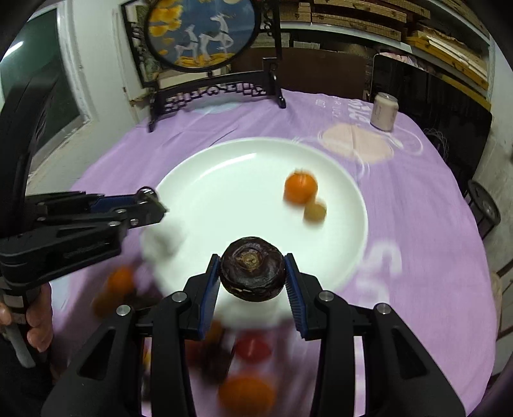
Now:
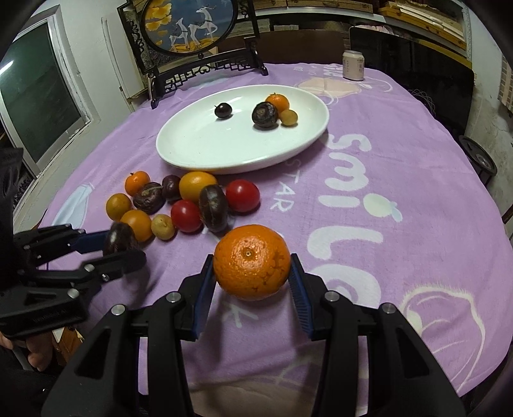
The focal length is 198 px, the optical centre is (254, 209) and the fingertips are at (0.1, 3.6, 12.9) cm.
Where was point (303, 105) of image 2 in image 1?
[333, 187]
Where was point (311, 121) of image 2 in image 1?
[343, 222]
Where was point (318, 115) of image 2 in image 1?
[354, 217]
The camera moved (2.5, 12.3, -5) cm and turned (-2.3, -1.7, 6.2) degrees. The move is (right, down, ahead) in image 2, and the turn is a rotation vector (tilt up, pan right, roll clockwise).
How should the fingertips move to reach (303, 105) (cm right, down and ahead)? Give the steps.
Match in image 1: (333, 187)
Lens distortion: too large to triangulate
Estimated depth ≈ 28.3 cm
Right of the camera ≈ 8.1 cm
Down from the camera ≈ -17.1 cm
Offset = (right, down, depth) − fingertips = (8.1, -17.1, 28.3) − (0.1, 3.6, 12.9) = (8.0, -20.7, 15.4) cm
Between the fingers? no
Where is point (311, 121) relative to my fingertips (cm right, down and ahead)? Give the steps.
Match in image 1: (343, 222)
Lens distortion: too large to triangulate
Estimated depth ≈ 25.3 cm
Right of the camera ≈ 8.2 cm
Down from the camera ≈ -12.6 cm
Offset = (right, down, depth) − fingertips = (8.2, -12.6, 25.3) − (0.1, 3.6, 12.9) = (8.1, -16.2, 12.4) cm
Between the fingers? no
